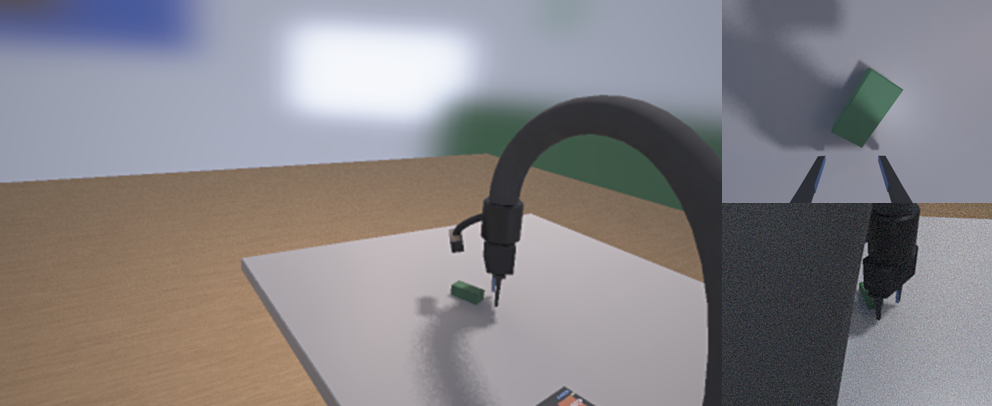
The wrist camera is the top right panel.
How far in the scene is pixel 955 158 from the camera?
13.1 centimetres

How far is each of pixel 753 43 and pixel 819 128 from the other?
0.283ft

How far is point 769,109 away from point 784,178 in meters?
0.077

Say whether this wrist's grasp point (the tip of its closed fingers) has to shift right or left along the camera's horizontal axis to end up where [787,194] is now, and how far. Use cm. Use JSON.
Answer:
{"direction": "left", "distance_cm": 7.3}

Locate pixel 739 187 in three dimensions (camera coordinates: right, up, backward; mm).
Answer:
(-125, -91, -129)

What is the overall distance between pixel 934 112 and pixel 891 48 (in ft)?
0.240

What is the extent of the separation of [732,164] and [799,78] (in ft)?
0.372

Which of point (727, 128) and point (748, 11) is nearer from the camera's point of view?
point (748, 11)

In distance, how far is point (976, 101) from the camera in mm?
115

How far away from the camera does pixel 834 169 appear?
12.8cm

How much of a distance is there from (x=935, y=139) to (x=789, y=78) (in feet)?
0.497

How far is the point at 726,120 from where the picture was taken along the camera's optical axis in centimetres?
10.9

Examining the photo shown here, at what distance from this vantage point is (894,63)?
4.03 inches

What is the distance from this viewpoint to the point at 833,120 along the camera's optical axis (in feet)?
0.372

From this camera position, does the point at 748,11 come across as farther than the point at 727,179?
No

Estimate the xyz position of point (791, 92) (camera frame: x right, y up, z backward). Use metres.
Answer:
(-0.057, 0.008, -0.105)

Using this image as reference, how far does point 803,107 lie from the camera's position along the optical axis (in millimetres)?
109

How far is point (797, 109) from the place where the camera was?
0.109 meters

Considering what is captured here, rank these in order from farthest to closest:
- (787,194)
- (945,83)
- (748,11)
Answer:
(787,194) > (945,83) > (748,11)

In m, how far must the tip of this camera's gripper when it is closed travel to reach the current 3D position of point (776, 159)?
0.078

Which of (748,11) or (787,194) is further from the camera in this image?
(787,194)

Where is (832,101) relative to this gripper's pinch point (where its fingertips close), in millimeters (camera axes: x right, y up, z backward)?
(-18, 52, 4)

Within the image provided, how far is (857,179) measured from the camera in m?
0.133

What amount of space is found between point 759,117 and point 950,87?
0.578ft

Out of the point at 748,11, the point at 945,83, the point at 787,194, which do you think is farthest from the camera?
the point at 787,194

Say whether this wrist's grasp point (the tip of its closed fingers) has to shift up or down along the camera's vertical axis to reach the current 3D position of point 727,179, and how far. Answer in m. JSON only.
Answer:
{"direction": "down", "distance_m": 0.028}

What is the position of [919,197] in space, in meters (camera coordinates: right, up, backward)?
(0.075, -0.115, -0.144)
